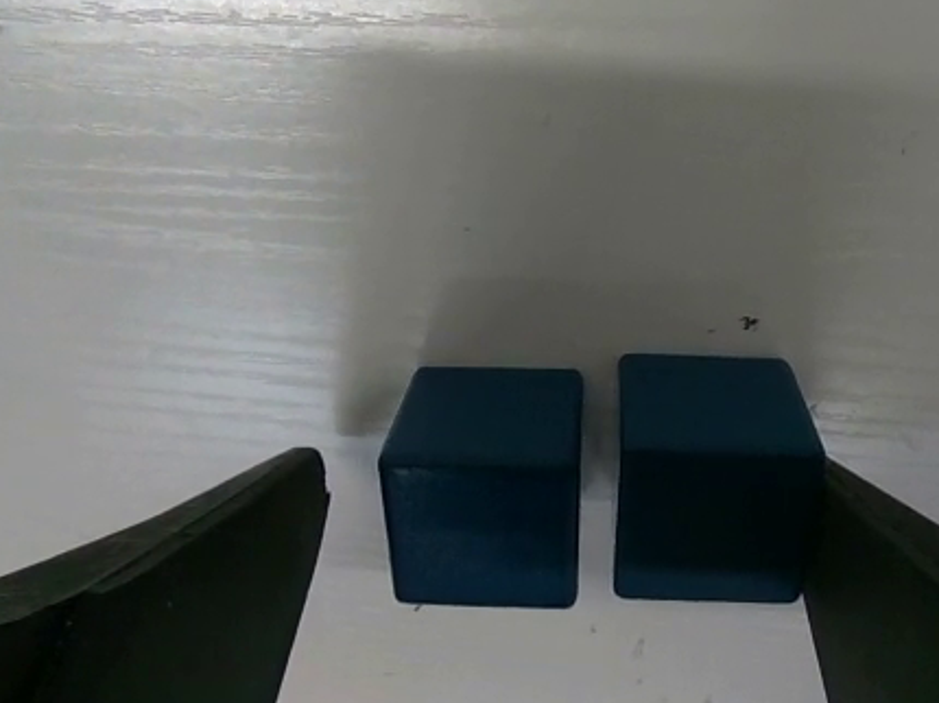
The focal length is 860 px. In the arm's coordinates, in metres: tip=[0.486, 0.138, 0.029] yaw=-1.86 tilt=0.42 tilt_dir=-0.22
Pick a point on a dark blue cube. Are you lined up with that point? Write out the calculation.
Dark blue cube: at (483, 453)
Going straight down, the gripper lands at: (553, 470)
Gap right in the image ≈ -0.009 m
Gap up in the image ≈ 0.015 m
Image right, in the arm's axes = (cos(yaw), sin(yaw)) = (cos(-1.86), sin(-1.86)) = (-0.285, -0.958)
Image up, in the arm's axes = (-sin(yaw), cos(yaw)) = (0.958, -0.285)
Move = gap right * image right + gap up * image up = -0.009 * (-0.285, -0.958) + 0.015 * (0.958, -0.285) = (0.017, 0.004) m
Target = tip + move = (0.486, 0.138) + (0.017, 0.004) = (0.503, 0.142) m
Length of the move = sqrt(0.017^2 + 0.004^2) = 0.017 m
Lined up (within 0.02 m)? 0.017 < 0.02, so yes
